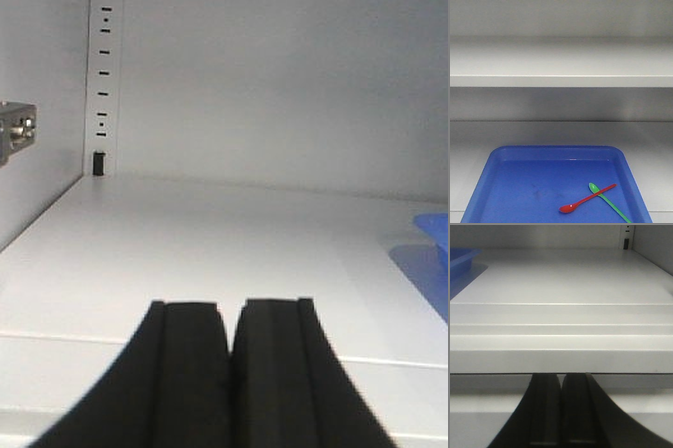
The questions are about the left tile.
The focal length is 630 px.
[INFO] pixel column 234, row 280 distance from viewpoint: 36.7 cm
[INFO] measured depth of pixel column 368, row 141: 61.4 cm
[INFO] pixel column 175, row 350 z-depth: 10.5 cm
